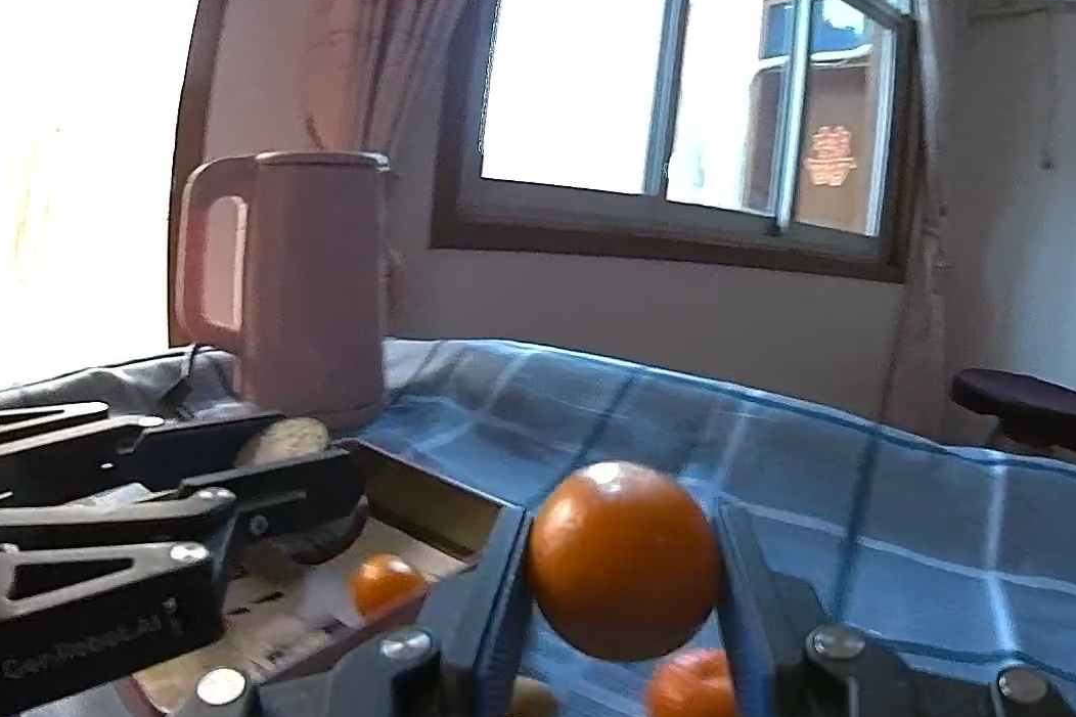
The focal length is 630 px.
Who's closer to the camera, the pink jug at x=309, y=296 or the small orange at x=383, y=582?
The small orange.
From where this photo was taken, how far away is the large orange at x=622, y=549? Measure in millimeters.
96mm or so.
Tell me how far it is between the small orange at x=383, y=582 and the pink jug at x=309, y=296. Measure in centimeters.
I'd say 29.7cm.
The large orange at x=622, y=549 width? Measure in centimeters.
I'd estimate 3.4cm.
